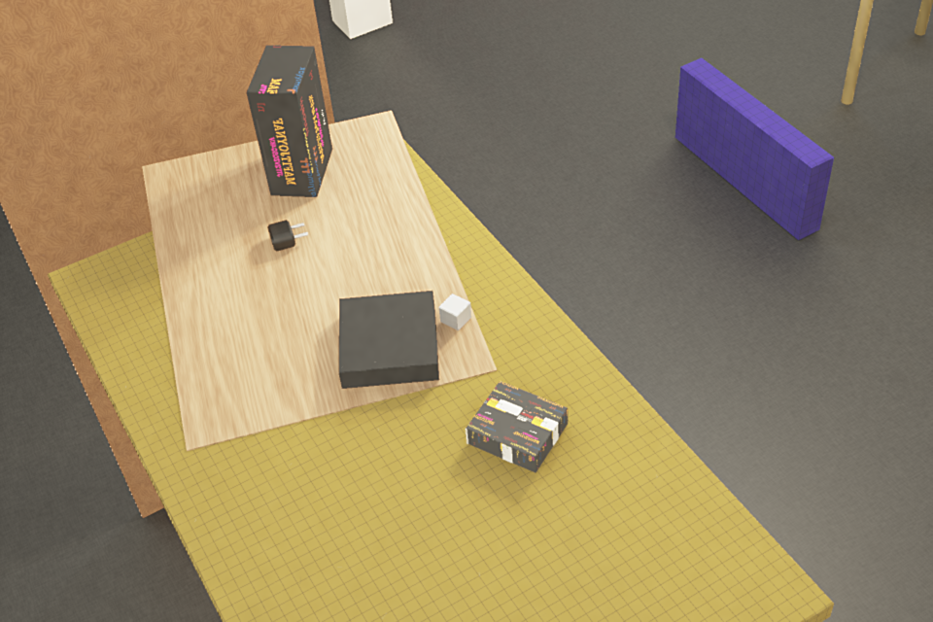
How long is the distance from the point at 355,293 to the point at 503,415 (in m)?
0.283

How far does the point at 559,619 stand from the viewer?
45.40 inches

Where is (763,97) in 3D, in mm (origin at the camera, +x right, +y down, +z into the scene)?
(757, -544, 3094)

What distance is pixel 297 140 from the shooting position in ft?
5.016

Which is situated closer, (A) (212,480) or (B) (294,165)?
(A) (212,480)

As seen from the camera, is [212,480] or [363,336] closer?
[212,480]

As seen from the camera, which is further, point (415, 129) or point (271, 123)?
point (415, 129)

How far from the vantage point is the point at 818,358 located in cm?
248.7

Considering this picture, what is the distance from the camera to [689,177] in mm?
2899

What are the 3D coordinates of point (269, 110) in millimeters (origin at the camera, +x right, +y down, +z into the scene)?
(-243, -248, 1499)

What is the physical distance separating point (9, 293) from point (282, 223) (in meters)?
1.483

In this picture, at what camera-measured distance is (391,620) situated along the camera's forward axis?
1163 mm

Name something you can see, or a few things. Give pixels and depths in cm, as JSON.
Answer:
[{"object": "box", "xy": [517, 426], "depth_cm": 128.0}]

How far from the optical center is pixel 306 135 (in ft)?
5.018

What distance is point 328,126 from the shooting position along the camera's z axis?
163.2cm

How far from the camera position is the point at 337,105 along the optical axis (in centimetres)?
318.4

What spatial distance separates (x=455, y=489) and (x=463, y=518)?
1.47 inches

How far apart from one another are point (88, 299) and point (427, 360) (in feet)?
1.477
